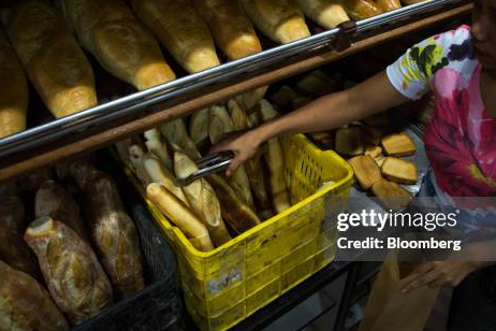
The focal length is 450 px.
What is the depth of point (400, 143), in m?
1.84
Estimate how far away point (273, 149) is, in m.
1.47
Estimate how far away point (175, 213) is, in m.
1.12
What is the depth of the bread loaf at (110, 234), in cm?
115.8
